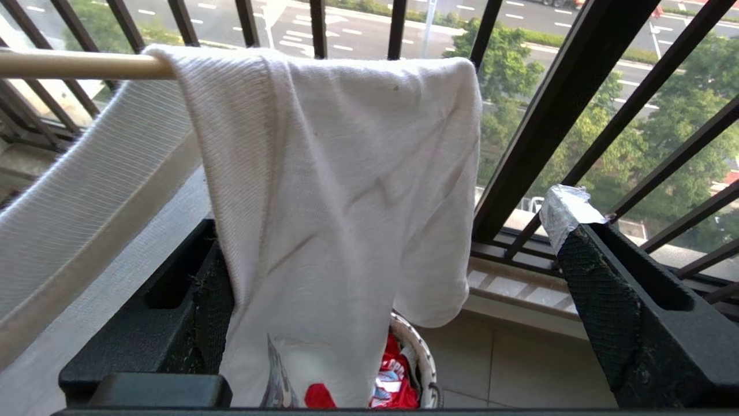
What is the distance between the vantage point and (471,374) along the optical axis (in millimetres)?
1244

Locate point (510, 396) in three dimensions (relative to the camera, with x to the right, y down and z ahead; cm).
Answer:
(45.3, 61.2, 121.5)

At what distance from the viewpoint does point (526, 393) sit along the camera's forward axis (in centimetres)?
122.2

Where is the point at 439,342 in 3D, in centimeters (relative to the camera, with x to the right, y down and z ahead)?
(23.4, 46.1, 128.8)

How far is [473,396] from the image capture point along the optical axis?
3.978 ft

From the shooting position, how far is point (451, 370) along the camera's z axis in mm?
1247

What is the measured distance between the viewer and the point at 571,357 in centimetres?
129.1

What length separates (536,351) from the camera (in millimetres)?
1293

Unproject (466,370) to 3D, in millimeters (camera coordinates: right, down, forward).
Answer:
(317, 541, 1249)

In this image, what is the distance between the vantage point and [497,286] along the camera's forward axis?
109.2 centimetres

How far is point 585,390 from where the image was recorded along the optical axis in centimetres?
124.1

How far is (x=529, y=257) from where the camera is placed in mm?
1067
